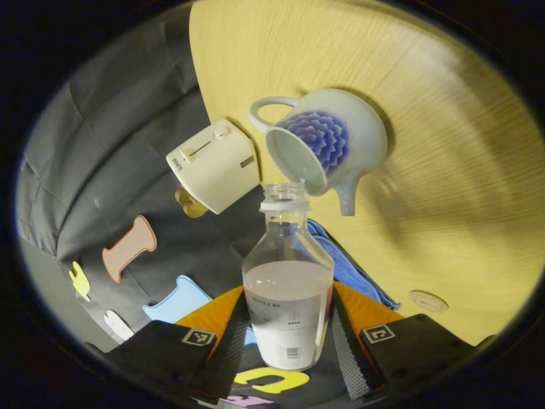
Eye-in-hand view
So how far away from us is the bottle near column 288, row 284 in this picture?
9.8 centimetres
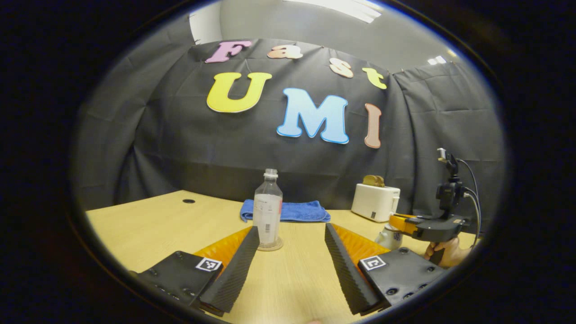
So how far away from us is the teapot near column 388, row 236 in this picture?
25.0 centimetres
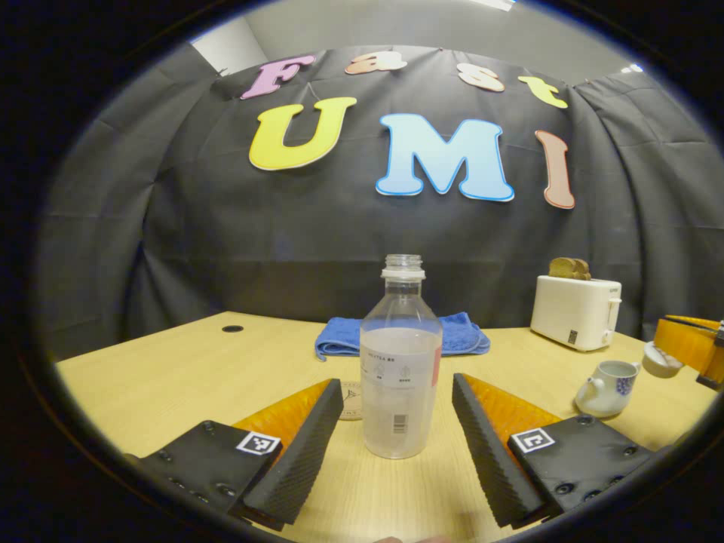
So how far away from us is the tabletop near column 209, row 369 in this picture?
32.6 centimetres
